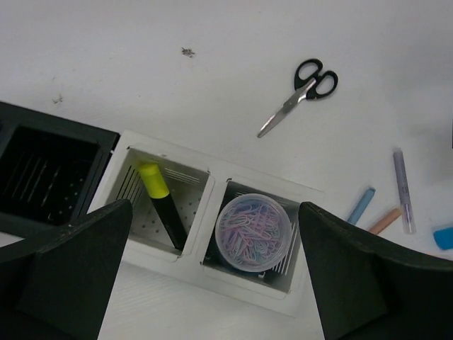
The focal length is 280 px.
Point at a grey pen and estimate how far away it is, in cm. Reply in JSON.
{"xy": [400, 168], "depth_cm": 38.5}
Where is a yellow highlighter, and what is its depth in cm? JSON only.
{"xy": [158, 190], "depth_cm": 27.1}
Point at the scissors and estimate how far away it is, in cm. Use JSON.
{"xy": [306, 88], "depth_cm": 40.9}
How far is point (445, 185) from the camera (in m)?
0.388
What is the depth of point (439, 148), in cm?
40.2
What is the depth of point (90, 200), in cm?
22.6
